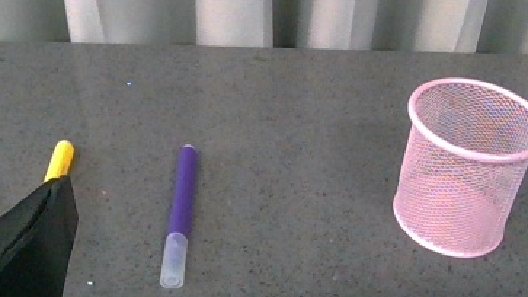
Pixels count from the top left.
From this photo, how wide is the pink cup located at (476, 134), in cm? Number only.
7.5
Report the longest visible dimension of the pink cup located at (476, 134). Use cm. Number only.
12.5
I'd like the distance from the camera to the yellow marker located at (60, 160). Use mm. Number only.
469
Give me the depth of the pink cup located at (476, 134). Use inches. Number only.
16.9
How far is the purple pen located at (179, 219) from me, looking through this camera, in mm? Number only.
423
